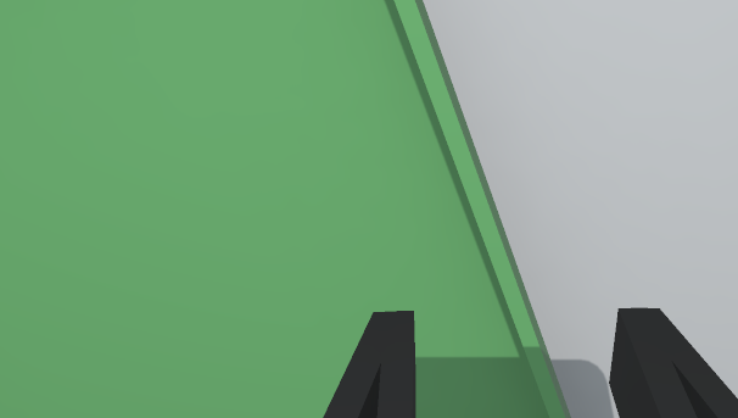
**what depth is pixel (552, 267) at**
0.147 meters

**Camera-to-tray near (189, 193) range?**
0.139 meters

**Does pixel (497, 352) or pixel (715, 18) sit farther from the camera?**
pixel (497, 352)

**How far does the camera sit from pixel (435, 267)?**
0.144 meters

